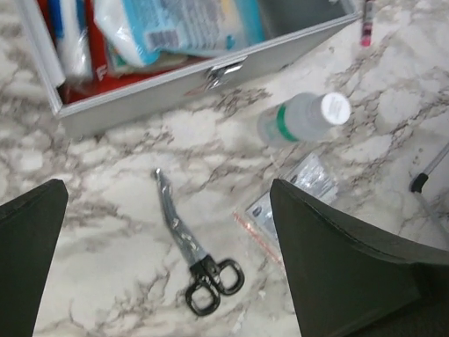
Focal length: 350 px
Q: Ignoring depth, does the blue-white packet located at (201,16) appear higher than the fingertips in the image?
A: yep
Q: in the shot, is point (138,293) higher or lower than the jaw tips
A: lower
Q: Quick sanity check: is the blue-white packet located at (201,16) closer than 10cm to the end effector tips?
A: nope
